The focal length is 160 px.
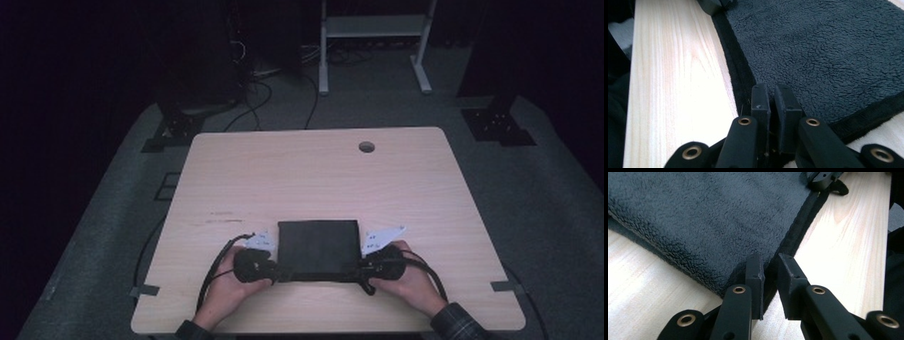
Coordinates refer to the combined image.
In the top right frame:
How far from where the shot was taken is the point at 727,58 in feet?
0.499

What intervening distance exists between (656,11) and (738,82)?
185mm

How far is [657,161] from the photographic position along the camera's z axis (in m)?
0.113

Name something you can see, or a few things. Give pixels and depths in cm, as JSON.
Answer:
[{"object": "cloth", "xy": [824, 44], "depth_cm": 12.7}]

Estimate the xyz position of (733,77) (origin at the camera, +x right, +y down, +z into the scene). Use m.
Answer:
(-0.019, -0.005, 0.133)

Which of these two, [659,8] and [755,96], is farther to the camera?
[659,8]

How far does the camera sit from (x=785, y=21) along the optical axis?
0.162 metres

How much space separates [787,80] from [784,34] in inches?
2.33

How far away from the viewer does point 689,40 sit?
17.5 cm

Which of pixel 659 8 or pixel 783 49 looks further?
pixel 659 8

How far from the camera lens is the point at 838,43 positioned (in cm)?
12.5

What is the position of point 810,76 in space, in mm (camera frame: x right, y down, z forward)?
(38, -5, 108)

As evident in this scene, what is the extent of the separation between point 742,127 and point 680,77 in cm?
11.3

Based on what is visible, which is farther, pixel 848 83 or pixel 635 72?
pixel 635 72

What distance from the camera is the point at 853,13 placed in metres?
0.150

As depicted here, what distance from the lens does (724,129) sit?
4.70 inches

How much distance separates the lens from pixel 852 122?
8.7cm

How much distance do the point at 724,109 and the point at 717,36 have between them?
8.7cm
